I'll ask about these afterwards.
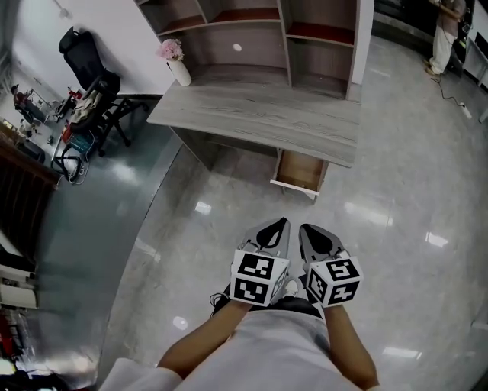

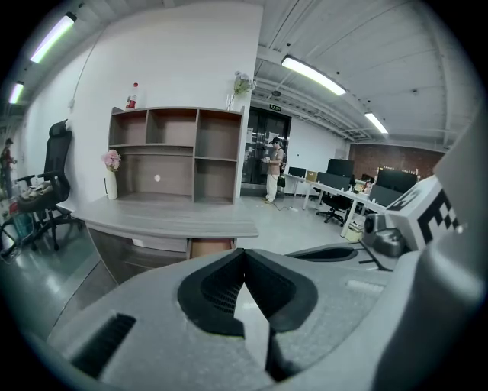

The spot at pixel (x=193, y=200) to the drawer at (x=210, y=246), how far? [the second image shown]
Close to 31 centimetres.
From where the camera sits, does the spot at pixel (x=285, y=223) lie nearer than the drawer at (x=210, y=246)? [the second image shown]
no
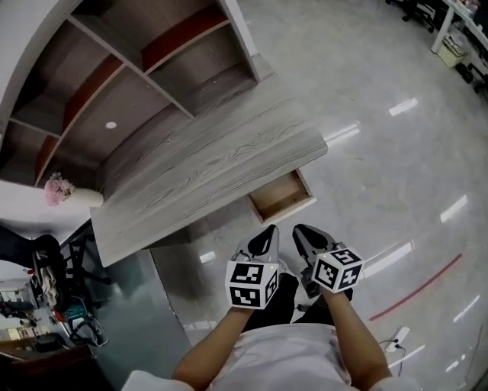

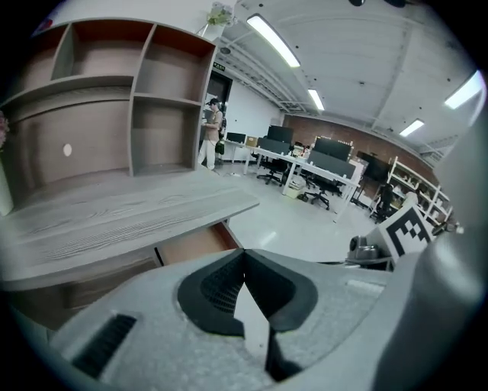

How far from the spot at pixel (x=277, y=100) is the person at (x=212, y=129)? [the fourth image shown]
~321 centimetres
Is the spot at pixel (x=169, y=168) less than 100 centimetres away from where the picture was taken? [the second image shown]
yes
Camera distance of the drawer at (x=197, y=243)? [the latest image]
Roughly 30 centimetres.
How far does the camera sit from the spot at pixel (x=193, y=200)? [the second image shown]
It's about 66 centimetres away.
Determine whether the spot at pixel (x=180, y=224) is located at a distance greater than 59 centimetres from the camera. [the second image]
no
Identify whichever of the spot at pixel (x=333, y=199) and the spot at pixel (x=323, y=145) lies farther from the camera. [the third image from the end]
The spot at pixel (x=323, y=145) sits farther back.
